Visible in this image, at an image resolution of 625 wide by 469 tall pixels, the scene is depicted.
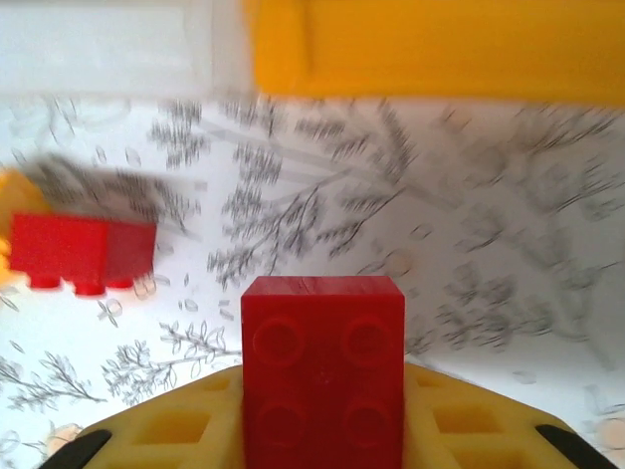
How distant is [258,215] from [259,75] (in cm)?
5.3

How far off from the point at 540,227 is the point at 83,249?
0.150 meters

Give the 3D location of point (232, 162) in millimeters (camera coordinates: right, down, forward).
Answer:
(-30, -27, 145)

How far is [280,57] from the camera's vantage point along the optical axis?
4.00 inches

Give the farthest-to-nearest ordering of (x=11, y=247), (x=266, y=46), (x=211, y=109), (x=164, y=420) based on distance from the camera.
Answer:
(x=211, y=109), (x=11, y=247), (x=266, y=46), (x=164, y=420)

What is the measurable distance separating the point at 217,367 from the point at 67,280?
60 mm

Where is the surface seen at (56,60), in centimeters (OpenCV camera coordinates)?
(-7.5, -5.1, 11.3)

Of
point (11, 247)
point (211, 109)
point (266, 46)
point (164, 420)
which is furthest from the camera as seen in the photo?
point (211, 109)

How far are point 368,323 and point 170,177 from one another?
0.347 feet

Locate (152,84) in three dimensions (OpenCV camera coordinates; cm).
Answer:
(-4.7, -4.4, 11.4)

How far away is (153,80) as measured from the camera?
0.372 ft

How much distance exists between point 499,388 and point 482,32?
11.4 centimetres

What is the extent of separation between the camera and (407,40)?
9.9cm

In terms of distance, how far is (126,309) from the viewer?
149 millimetres

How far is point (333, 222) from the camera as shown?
141 mm

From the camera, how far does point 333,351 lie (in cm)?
7.4

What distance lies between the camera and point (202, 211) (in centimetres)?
14.6

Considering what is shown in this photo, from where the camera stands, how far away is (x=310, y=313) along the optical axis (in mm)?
73

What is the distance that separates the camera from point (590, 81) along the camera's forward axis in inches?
3.95

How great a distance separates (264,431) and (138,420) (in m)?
0.022

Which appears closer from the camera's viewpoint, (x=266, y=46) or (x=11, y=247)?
(x=266, y=46)

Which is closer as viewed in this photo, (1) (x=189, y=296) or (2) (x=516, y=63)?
(2) (x=516, y=63)

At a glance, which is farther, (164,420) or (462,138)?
(462,138)
